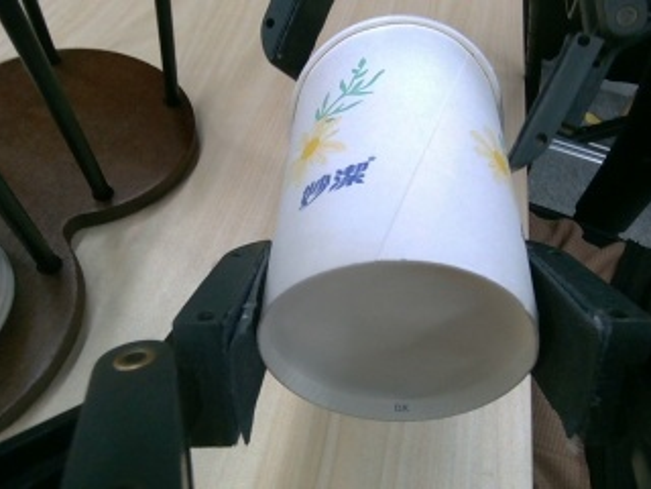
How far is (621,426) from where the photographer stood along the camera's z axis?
65 millimetres

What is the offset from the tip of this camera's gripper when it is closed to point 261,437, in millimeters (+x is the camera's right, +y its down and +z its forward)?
(-40, 65, 54)

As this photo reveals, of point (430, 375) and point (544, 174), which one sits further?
point (544, 174)

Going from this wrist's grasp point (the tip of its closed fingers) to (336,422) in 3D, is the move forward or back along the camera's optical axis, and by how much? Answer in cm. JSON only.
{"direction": "forward", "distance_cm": 6.1}

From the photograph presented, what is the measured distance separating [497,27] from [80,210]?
32.7 centimetres

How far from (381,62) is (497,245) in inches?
1.90

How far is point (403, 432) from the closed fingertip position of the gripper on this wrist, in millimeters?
93

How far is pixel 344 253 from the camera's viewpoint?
6.4 centimetres

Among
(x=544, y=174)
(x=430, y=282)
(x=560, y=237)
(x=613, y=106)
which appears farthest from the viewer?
(x=613, y=106)

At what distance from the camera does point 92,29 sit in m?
0.267

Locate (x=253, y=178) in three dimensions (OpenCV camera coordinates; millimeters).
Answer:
(-36, -34, 228)

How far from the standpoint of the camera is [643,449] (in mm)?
60

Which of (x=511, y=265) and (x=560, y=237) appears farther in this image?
(x=560, y=237)

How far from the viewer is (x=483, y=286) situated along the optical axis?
6.3 centimetres

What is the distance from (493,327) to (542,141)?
7.4 cm

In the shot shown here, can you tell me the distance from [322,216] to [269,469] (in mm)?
127

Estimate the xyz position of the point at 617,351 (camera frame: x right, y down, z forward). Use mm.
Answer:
(42, 15, 60)

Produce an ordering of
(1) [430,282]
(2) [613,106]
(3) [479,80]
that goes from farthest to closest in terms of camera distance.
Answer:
1. (2) [613,106]
2. (3) [479,80]
3. (1) [430,282]

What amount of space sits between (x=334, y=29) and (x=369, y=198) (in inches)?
10.89

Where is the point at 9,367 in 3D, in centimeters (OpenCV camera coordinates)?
(-10.8, 4.2, 15.6)

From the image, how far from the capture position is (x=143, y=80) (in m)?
0.236

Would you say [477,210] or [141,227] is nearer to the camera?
[477,210]

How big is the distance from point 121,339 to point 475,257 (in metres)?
0.157

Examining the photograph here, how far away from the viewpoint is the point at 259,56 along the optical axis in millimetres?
279

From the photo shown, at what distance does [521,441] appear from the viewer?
0.179 m

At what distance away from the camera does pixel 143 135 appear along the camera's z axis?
217 millimetres

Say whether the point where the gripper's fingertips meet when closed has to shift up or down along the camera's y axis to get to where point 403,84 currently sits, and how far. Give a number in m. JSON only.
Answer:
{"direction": "up", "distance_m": 0.039}
